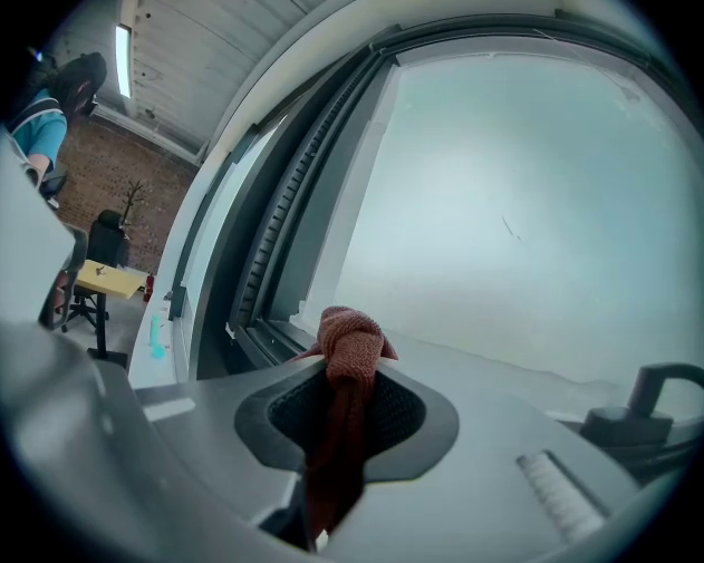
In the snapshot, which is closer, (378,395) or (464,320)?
(378,395)

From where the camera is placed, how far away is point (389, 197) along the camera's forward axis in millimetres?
201

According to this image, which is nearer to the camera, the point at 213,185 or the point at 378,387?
the point at 378,387

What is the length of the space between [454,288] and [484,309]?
3.2 cm

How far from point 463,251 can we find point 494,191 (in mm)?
79

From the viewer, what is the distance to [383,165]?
8.63 inches

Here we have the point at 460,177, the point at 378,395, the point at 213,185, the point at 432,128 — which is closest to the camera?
the point at 378,395

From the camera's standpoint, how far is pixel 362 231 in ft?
0.698

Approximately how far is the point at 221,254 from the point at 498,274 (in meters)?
0.297

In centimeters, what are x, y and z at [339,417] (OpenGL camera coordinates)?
(-0.7, -7.5, -7.8)

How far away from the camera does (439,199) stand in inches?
6.46

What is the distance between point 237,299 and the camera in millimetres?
183

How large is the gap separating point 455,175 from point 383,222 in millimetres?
105

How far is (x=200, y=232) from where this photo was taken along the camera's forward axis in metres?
1.255

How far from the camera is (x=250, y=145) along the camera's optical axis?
1299 mm

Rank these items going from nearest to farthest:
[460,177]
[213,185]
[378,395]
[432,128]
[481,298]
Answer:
[378,395]
[481,298]
[460,177]
[432,128]
[213,185]

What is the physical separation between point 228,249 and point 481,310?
0.279 m

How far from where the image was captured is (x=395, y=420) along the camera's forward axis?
0.068 metres

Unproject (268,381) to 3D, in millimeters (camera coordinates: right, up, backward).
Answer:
(-36, -44, -63)

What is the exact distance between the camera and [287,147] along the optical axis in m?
0.200

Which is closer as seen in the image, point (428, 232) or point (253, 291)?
point (428, 232)

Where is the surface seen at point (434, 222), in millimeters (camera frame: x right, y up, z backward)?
(88, 63, -163)

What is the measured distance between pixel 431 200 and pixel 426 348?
0.158 meters
